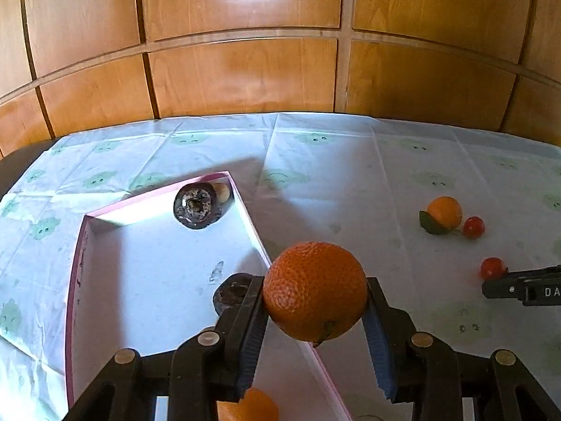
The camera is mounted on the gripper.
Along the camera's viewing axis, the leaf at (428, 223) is twenty-nine centimetres out.
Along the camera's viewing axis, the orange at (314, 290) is nine centimetres out.
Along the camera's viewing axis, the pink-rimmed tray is twenty-three centimetres out.
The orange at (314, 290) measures four centimetres across.
